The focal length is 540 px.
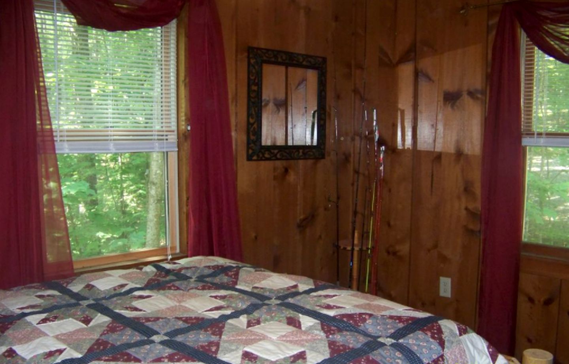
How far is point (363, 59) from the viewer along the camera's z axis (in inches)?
141

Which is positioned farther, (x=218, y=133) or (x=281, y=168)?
(x=281, y=168)

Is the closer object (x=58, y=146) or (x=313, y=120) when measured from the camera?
(x=58, y=146)

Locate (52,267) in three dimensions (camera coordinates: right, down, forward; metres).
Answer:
(-0.98, 0.36, 2.29)

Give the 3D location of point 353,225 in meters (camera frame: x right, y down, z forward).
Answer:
(0.44, 0.28, 3.44)

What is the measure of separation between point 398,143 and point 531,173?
2.66 ft

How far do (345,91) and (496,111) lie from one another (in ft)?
3.36

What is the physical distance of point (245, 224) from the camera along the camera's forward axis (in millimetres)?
3107

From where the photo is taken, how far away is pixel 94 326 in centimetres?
155

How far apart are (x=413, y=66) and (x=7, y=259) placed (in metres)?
2.48

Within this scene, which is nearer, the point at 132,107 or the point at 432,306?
the point at 132,107

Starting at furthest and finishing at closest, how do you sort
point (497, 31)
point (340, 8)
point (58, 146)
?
1. point (340, 8)
2. point (497, 31)
3. point (58, 146)

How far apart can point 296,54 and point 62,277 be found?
1.85 metres

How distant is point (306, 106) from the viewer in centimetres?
338

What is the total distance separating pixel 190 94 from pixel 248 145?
0.52 meters

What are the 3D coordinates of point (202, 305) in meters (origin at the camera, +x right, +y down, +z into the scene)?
(-0.27, 0.40, 1.75)

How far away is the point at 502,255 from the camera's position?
2.93m

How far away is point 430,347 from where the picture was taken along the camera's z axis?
146 centimetres

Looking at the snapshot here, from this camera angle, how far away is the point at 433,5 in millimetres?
3254

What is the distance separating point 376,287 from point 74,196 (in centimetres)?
199

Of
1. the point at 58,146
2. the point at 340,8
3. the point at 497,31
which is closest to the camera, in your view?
the point at 58,146

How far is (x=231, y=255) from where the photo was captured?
2855mm

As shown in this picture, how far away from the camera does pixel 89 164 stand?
102 inches
